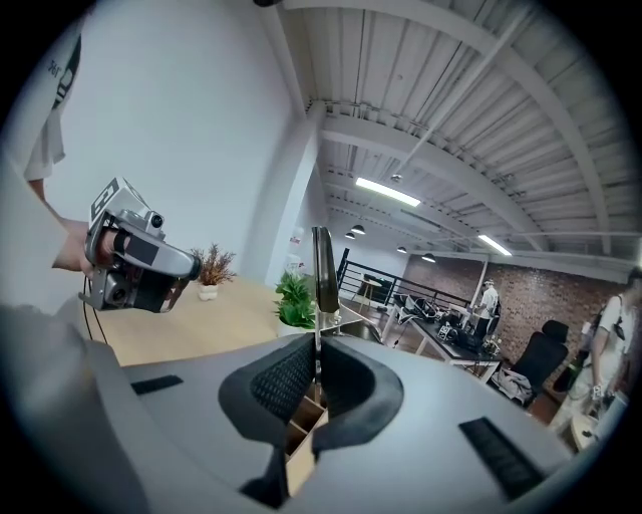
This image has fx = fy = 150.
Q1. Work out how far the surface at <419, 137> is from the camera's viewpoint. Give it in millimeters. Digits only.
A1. 1432

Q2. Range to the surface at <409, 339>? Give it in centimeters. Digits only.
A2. 233.1

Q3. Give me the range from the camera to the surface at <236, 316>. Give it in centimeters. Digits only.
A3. 60.5

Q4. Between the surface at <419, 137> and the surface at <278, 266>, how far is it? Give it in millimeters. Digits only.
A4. 2526

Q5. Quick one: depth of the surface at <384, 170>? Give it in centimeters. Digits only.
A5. 254.0

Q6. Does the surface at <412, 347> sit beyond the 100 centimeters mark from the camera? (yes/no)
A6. Yes.

